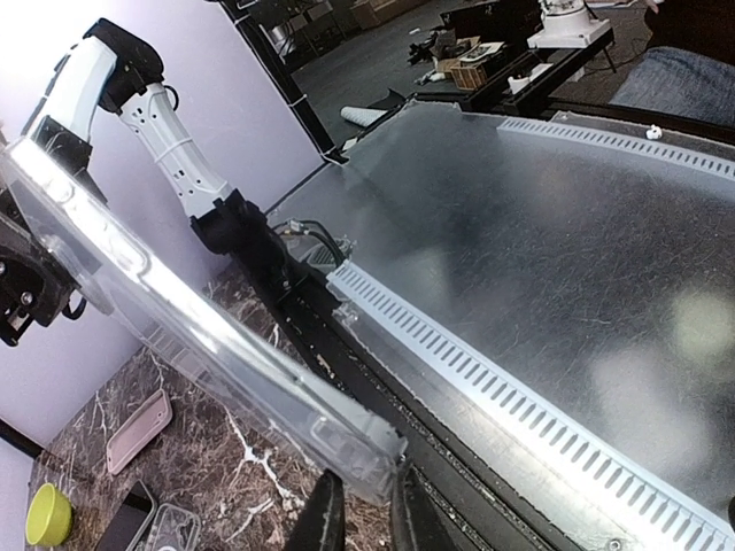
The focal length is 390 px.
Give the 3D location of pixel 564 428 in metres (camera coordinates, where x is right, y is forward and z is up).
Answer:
(0.154, 0.251, -0.113)

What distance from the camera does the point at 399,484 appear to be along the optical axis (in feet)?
0.259

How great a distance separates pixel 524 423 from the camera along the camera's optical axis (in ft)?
0.891

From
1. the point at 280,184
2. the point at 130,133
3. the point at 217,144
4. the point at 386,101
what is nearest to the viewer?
the point at 130,133

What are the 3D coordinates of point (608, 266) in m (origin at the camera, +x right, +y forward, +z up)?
(0.236, 0.321, 0.009)

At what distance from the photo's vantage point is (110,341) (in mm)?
728

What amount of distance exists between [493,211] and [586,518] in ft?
1.157

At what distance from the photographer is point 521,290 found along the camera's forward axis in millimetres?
357

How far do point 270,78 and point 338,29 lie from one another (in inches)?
250.27

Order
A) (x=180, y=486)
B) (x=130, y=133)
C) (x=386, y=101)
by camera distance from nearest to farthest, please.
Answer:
(x=180, y=486) < (x=130, y=133) < (x=386, y=101)

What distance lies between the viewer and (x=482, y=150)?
1.848 feet

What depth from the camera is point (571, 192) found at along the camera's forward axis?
0.410m

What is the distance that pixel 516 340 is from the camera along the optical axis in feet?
1.068

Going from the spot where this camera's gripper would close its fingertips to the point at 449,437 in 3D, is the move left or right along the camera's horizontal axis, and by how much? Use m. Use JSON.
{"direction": "right", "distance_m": 0.072}

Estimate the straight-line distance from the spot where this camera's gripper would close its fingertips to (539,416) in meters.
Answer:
0.230

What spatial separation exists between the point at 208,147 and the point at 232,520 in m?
0.634

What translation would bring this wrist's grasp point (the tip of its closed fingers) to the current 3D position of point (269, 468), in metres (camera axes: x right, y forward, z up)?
(-0.092, 0.266, -0.139)

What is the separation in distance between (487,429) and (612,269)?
0.190 m

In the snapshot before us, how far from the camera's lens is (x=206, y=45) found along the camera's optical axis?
2.002 feet

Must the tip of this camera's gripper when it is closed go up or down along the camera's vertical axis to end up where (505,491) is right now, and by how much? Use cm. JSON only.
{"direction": "down", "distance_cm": 10.2}

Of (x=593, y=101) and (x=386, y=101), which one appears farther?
(x=386, y=101)

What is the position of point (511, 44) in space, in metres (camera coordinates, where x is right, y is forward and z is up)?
(1.282, 2.727, 1.941)

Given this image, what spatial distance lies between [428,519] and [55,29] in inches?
32.55

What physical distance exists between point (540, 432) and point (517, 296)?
5.44 inches

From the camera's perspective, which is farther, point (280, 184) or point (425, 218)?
point (280, 184)

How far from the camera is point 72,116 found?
27.9cm

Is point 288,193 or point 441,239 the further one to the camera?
point 288,193
